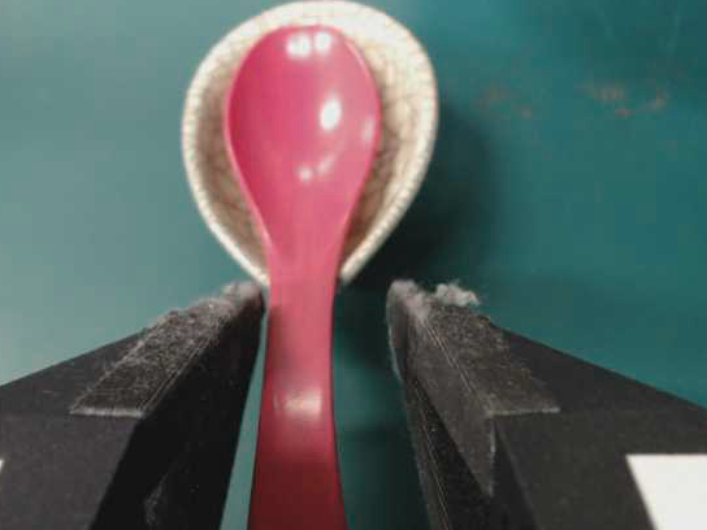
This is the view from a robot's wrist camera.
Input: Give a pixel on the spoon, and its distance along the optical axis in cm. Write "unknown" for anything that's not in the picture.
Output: (298, 213), 19.3 cm
